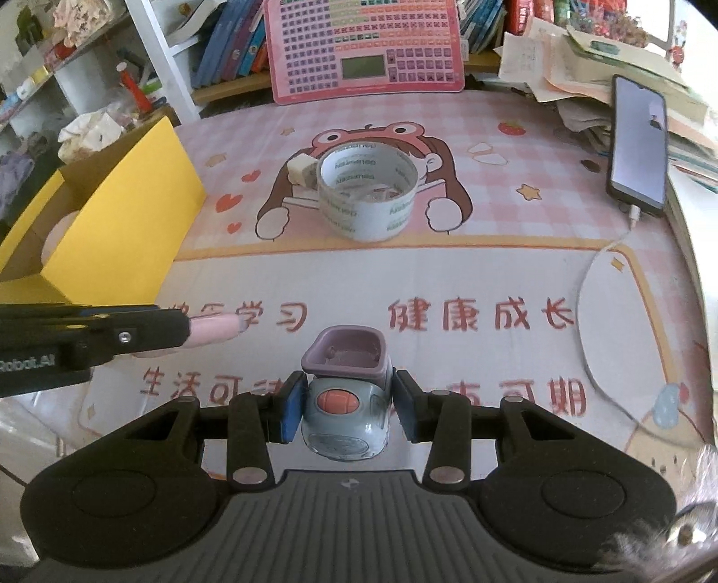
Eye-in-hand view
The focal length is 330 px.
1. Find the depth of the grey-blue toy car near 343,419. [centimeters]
Approximately 11.6 centimetres.
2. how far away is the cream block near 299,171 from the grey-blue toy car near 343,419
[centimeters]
Approximately 27.4 centimetres.
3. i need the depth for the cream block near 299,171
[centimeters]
Approximately 32.2 centimetres.
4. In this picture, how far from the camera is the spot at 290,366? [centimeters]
Approximately 22.8 centimetres.
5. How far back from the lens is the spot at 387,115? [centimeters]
Approximately 41.5 centimetres.
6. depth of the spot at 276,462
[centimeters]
Approximately 18.8 centimetres.
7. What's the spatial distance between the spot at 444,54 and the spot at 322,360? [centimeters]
Approximately 51.4 centimetres.
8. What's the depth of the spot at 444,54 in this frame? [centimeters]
Approximately 40.5 centimetres.
